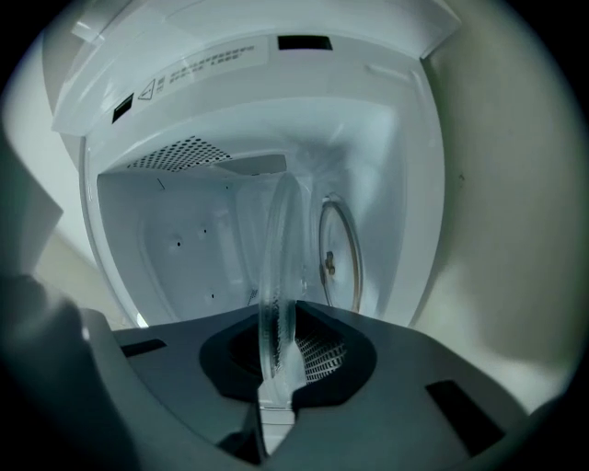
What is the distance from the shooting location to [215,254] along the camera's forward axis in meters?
0.25

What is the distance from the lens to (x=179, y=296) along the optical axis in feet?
0.48

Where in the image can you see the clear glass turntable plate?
(277, 304)

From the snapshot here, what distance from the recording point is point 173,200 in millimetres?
148

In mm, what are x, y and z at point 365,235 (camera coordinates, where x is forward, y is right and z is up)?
(103, 56, -1)

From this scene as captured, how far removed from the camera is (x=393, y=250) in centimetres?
7.5

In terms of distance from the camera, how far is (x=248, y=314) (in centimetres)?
7.8

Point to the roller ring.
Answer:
(340,258)

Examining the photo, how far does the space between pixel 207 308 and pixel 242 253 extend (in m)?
0.15

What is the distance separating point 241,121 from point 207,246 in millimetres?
228

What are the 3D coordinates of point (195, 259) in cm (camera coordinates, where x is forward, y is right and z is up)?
(19.2, -15.8, -4.1)

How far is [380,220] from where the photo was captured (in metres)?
0.08

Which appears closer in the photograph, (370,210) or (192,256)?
(370,210)

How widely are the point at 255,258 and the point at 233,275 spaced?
2.60 inches

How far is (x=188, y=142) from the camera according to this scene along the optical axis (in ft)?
0.24

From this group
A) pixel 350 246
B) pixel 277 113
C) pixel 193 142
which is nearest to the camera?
pixel 277 113

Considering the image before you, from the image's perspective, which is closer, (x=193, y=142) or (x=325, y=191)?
(x=193, y=142)

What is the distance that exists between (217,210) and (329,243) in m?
0.22

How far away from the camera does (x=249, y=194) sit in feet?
0.94
